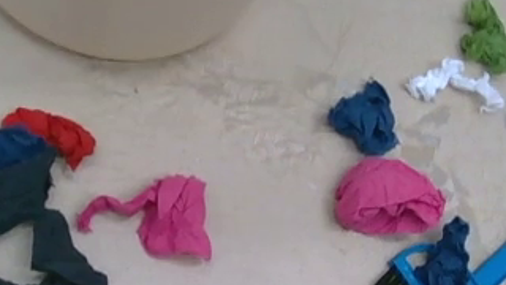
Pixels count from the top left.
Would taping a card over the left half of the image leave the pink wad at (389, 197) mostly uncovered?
yes

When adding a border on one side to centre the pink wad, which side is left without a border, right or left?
left

